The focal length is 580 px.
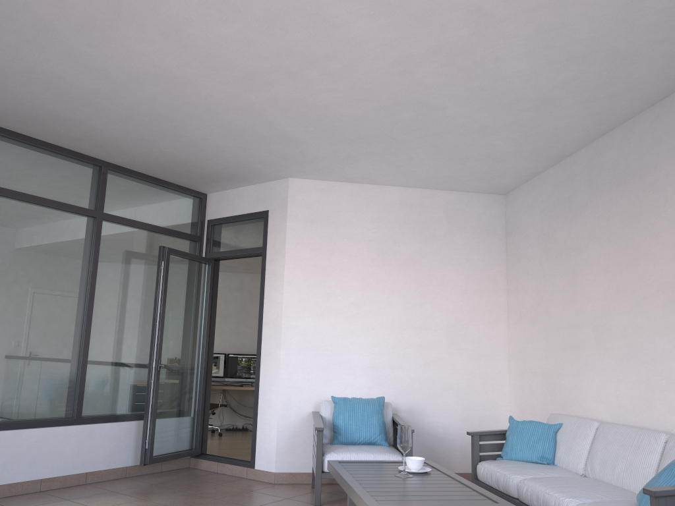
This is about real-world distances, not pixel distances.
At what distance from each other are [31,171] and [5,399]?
188 centimetres

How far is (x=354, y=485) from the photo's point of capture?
310 centimetres

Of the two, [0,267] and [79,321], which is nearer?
[0,267]

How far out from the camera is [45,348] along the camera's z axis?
4.92 metres

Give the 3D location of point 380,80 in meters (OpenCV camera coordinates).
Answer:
(0.28, -1.11, 3.75)

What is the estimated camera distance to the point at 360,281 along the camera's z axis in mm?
5770

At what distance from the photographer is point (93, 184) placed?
5.41 m

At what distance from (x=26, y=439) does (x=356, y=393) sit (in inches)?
111

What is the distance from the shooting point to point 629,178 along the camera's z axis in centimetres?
419

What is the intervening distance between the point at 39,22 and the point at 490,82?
2671mm

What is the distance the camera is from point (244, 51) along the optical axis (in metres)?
3.46

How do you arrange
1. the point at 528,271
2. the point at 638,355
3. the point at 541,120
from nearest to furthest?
the point at 638,355 < the point at 541,120 < the point at 528,271

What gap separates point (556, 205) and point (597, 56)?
195 centimetres

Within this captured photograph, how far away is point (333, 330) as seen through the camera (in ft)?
18.5

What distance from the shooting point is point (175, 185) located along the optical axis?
6163mm

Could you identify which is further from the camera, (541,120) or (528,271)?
(528,271)

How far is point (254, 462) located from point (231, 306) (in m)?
5.02

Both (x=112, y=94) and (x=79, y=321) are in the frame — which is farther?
(x=79, y=321)

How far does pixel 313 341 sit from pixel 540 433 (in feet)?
7.15

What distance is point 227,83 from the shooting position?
386cm

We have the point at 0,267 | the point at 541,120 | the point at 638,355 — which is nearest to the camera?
the point at 638,355

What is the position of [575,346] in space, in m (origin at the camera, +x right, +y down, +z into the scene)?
(1.93, 0.76, 4.73)

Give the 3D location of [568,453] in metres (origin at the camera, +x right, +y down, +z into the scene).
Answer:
(1.66, 1.44, 4.20)
